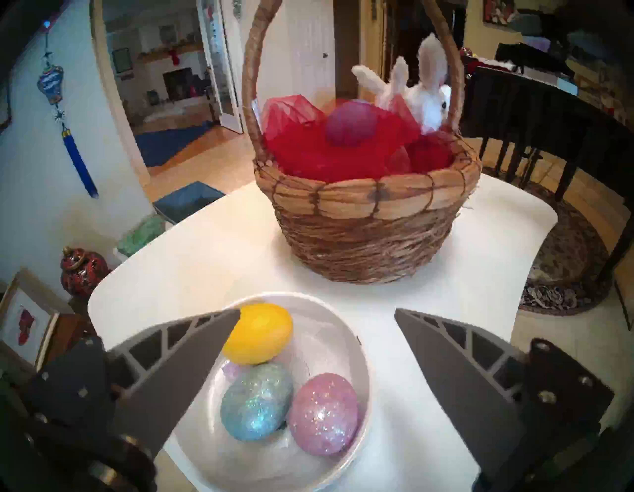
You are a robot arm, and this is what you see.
the white plush bunny seen at (423, 99) depth estimate - 0.25 m
depth of point (193, 115) - 4.26 m
the pink glitter egg seen at (321, 414) z distance from camera - 0.12 m
point (407, 262) z distance from camera - 0.24 m
